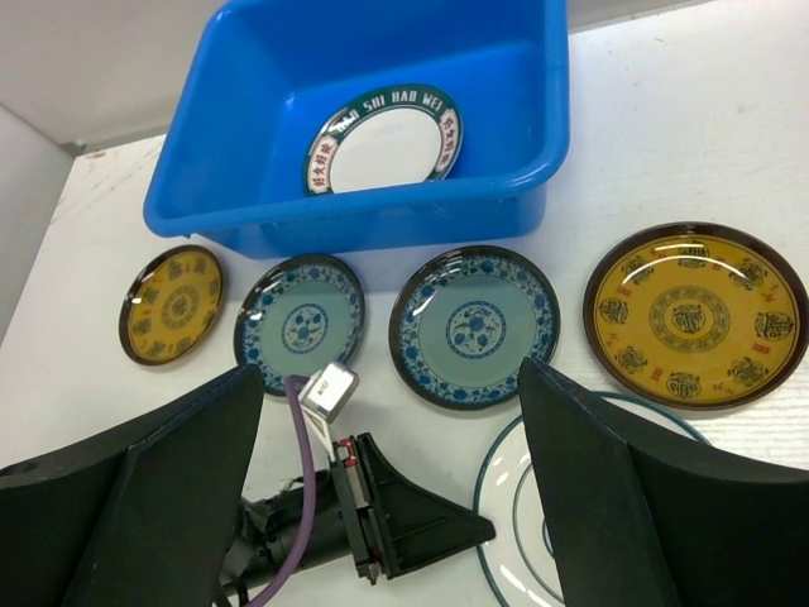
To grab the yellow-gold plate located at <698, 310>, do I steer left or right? Right.
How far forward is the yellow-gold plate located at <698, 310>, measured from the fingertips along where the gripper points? Around 16.1 centimeters.
